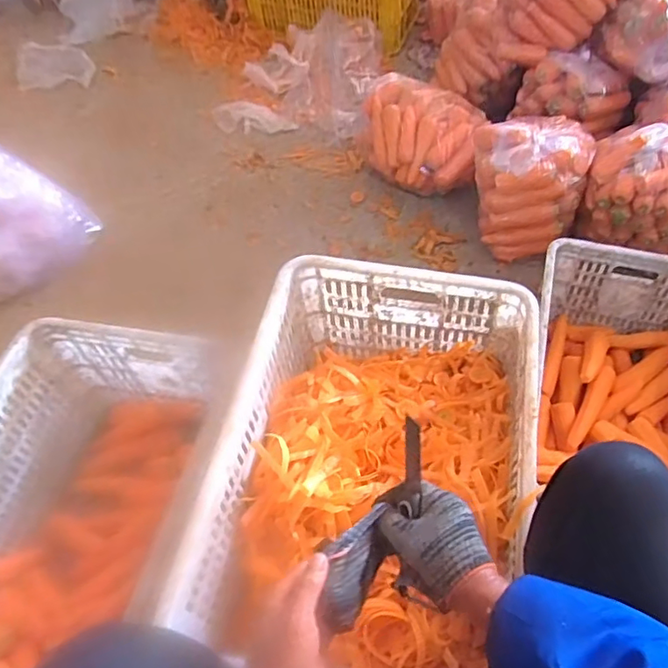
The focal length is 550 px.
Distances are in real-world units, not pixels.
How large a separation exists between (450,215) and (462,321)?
606mm

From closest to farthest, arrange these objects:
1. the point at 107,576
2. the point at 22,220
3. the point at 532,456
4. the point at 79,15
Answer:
the point at 532,456
the point at 107,576
the point at 22,220
the point at 79,15

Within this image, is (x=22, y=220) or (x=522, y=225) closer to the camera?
(x=522, y=225)

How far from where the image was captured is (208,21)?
6.971 ft

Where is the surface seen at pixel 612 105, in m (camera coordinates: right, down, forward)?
(0.706, -0.575, 1.343)

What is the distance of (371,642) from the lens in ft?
2.332

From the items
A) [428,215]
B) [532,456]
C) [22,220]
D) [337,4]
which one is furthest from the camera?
[337,4]

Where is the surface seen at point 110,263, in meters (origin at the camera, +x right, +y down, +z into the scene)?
(-0.520, -0.161, 1.463)

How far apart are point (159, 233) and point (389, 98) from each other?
67.7 centimetres

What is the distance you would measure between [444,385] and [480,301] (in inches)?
6.44

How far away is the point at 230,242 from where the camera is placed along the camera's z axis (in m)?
1.485

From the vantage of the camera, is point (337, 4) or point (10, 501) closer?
point (10, 501)

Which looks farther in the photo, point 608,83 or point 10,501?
point 608,83

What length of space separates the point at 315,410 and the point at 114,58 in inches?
64.61

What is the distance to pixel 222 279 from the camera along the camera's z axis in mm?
1417

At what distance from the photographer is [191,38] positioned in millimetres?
2085

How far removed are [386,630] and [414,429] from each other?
358mm

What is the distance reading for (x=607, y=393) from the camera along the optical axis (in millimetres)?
996

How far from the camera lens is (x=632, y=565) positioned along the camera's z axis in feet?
1.648

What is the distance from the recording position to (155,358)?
999 mm

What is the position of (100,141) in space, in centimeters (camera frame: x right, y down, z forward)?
(-63.8, -53.4, 175.1)

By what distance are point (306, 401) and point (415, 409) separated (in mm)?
186

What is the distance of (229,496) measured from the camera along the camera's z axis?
0.776m
